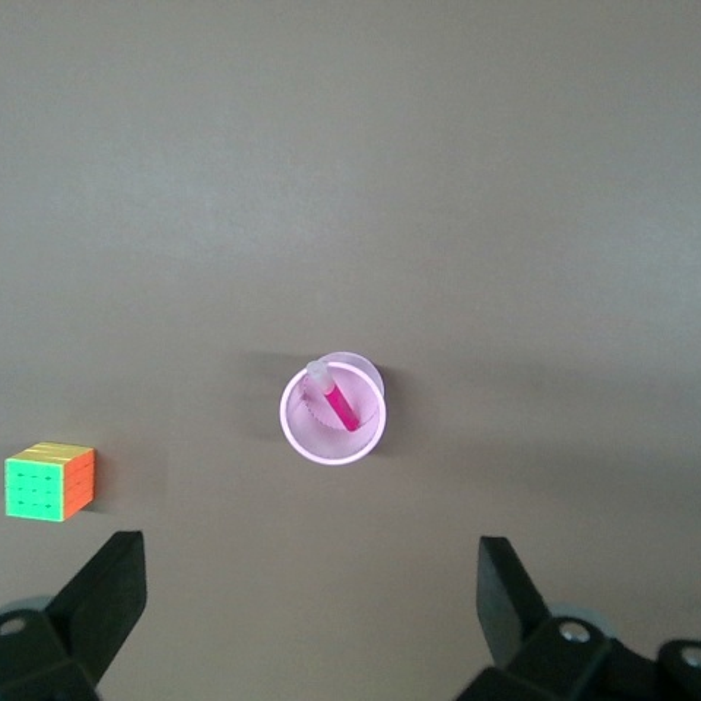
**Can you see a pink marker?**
yes

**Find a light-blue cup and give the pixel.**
not found

